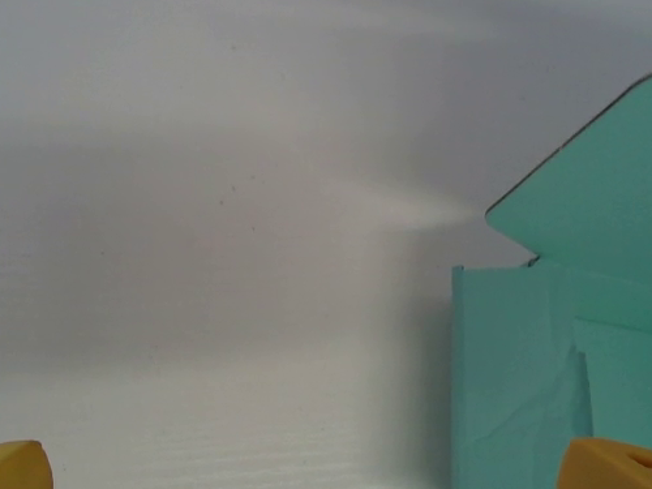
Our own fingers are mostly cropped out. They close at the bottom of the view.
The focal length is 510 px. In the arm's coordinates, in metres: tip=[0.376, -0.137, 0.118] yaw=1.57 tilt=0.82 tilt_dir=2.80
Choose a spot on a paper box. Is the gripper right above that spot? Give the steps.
Paper box: at (587, 342)
Where the gripper would land: (209, 451)
Error right in the image ≈ 0.180 m
Error up in the image ≈ 0.048 m
Image right, in the arm's axes = (cos(yaw), sin(yaw)) = (cos(1.57), sin(1.57)) = (0.001, 1.000)
Image up, in the arm's axes = (-sin(yaw), cos(yaw)) = (-1.000, 0.001)
Move = error right × image right + error up × image up = 0.180 × (0.001, 1.000) + 0.048 × (-1.000, 0.001) = (-0.048, 0.180) m
New position = tip + move = (0.376, -0.137) + (-0.048, 0.180) = (0.328, 0.043) m
Length of the move = √((-0.048)² + 0.180²) = 0.186 m
Lined up (within 0.02 m)? 0.186 ≥ 0.02, so no
